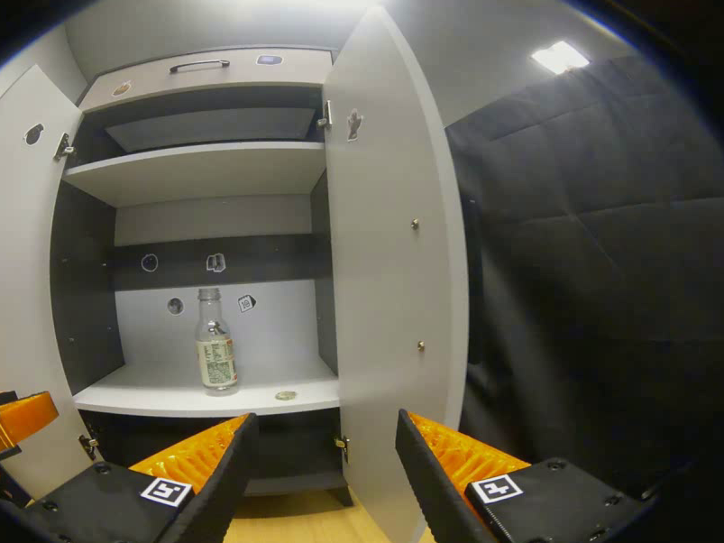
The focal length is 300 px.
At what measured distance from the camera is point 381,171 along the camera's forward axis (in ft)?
0.857

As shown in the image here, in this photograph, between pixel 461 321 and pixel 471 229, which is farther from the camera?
pixel 471 229

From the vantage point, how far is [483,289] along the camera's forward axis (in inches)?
39.69

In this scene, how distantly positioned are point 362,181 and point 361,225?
2.20 inches

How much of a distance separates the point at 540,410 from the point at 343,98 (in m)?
1.063

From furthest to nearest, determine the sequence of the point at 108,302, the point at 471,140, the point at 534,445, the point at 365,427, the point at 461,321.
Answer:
the point at 471,140, the point at 534,445, the point at 108,302, the point at 365,427, the point at 461,321

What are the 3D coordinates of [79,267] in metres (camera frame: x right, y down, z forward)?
(-0.524, -0.026, 0.344)

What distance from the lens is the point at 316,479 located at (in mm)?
413

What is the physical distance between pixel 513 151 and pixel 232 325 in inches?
41.73

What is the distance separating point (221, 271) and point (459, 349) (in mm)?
560

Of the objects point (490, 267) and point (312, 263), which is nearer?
point (312, 263)

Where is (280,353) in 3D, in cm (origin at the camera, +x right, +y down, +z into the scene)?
(-18.6, 21.5, 62.3)

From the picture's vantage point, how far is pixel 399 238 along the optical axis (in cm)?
24.2

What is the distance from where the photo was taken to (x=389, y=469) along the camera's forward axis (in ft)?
0.824

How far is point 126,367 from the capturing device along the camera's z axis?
452 mm

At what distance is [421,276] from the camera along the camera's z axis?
0.213m

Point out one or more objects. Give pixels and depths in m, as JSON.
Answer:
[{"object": "bottle", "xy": [215, 346], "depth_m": 0.404}]

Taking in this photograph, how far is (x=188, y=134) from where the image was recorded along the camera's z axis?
0.503 m
